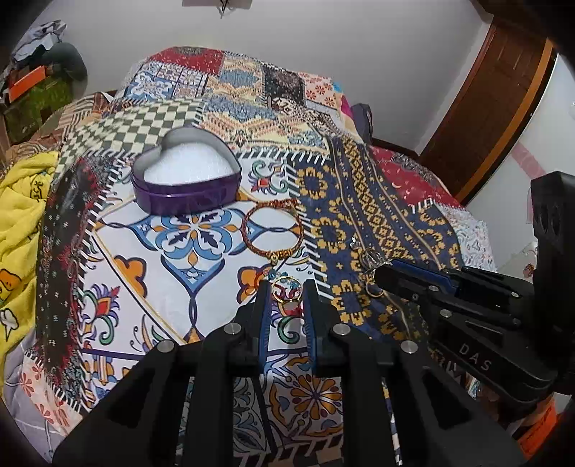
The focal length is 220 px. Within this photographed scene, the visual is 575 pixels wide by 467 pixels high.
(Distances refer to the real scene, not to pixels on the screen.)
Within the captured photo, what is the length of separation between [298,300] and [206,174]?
5.17 inches

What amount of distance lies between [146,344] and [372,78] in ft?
6.05

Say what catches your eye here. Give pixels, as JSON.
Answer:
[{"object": "purple heart-shaped tin", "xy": [185, 180]}, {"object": "yellow blanket", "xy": [22, 223]}, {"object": "braided red-and-gold bracelet", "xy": [273, 230]}, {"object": "wooden door", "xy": [496, 108]}]

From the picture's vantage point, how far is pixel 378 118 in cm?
160.4

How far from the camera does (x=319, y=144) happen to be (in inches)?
10.62

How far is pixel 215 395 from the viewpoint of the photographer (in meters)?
0.05

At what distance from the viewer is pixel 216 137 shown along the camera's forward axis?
0.667ft

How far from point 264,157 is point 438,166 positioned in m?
2.03

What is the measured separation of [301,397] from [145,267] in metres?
0.13

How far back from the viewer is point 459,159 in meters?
1.36

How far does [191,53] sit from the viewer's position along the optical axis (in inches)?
18.73

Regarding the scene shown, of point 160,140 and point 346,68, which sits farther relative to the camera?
point 346,68

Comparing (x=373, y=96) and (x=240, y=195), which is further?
(x=373, y=96)

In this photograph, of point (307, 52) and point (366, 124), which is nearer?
point (307, 52)

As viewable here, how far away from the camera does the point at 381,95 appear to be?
1.41 m

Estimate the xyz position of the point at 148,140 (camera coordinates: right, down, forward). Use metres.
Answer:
(-0.168, -0.109, 0.209)

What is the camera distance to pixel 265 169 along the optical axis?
0.24 metres

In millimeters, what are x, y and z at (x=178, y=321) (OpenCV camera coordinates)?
(-68, 55, 116)
